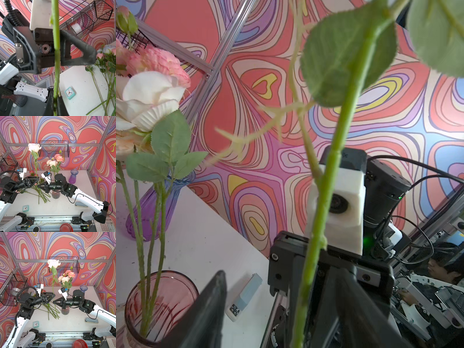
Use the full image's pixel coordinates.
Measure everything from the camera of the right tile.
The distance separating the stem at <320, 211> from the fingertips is 39 millimetres.
